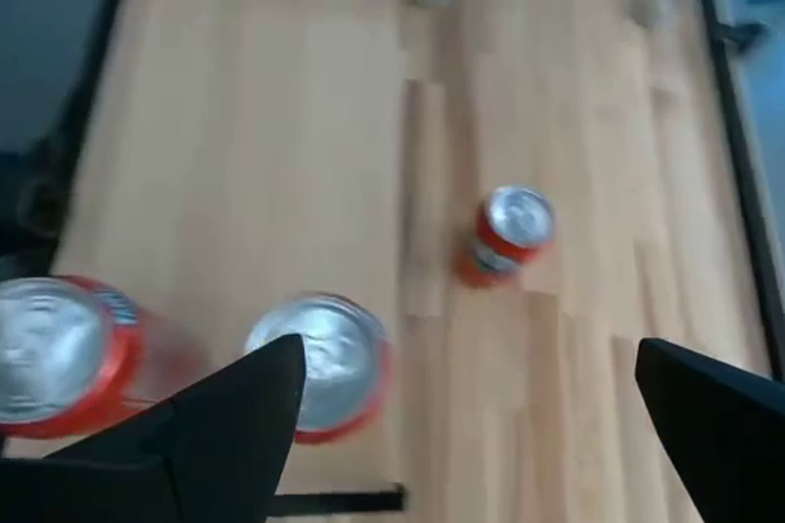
With respect to the gripper, is the tall can at (64, 359) located on the left or on the right? Tell me briefly.
That's left.
How far ahead, along the approach direction, is the tall can at (64, 359) from the gripper fingers? Tell me briefly.
Around 6.1 centimeters to go.
What vertical offset, in the gripper frame, lies between the tall can at (64, 359) and the gripper's approach axis? Tell me briefly.
Around 3.8 centimeters down, I think.
